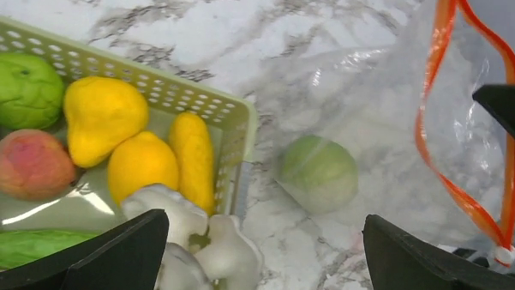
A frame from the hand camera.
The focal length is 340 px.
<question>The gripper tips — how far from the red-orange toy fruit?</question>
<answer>That's about 236 millimetres.</answer>
